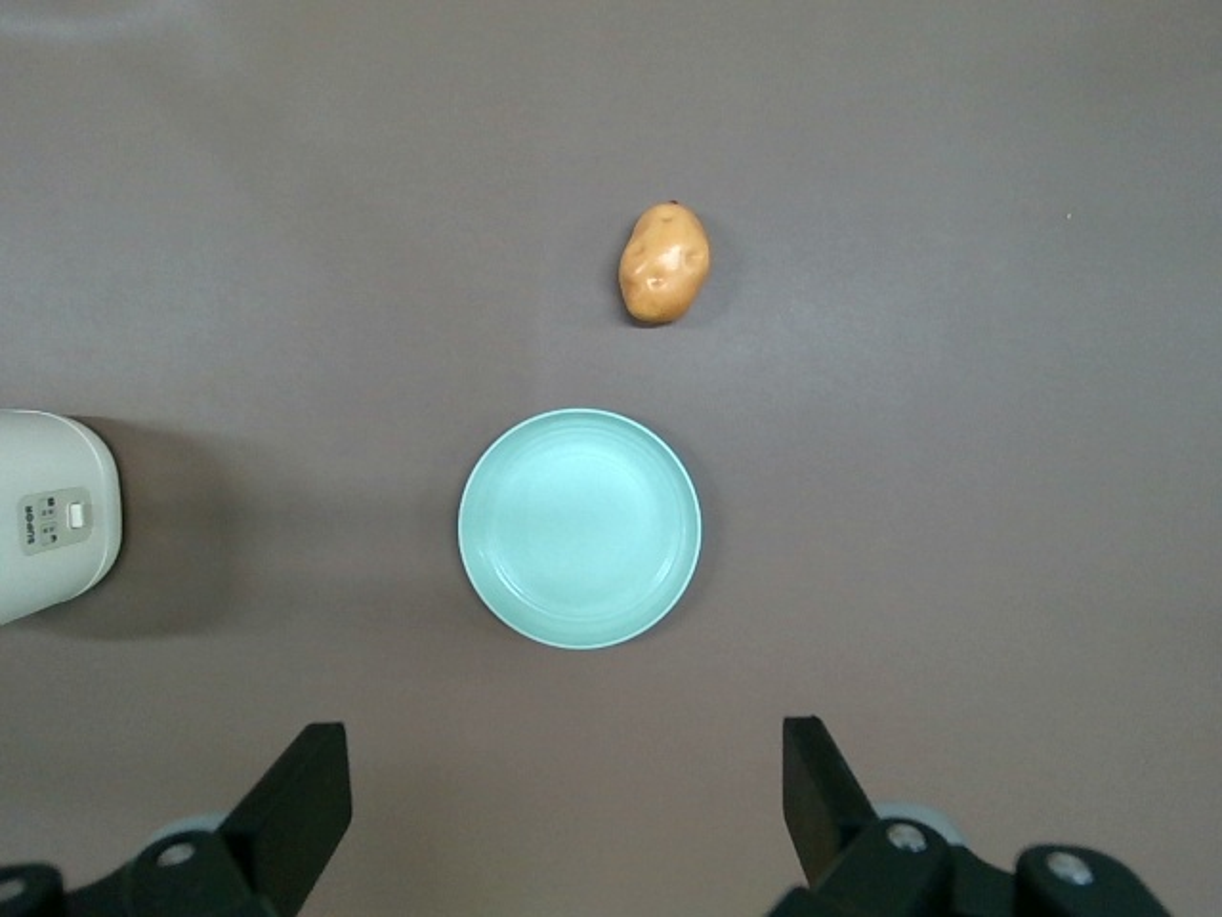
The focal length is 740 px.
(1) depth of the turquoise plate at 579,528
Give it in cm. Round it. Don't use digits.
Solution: sixty-one centimetres
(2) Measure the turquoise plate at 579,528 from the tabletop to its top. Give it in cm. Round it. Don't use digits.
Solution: two centimetres
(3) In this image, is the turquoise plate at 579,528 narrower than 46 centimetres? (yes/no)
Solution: yes
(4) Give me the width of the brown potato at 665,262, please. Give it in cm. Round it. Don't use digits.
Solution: six centimetres
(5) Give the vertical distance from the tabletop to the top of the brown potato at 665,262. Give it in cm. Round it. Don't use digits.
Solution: five centimetres
